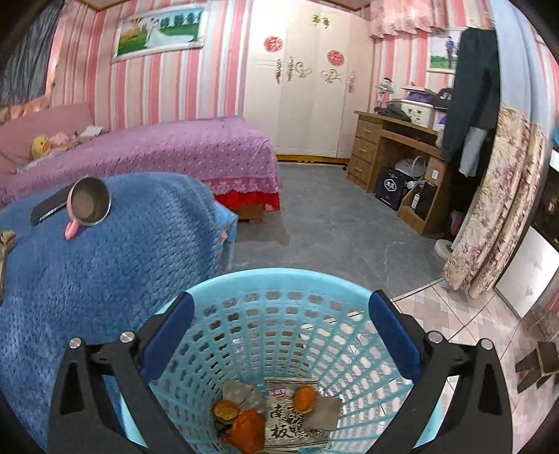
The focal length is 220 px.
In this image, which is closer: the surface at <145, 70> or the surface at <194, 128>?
surface at <194, 128>
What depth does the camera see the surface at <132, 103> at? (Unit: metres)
1.99
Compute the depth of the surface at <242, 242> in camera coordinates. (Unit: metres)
1.09
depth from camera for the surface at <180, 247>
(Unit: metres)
0.29
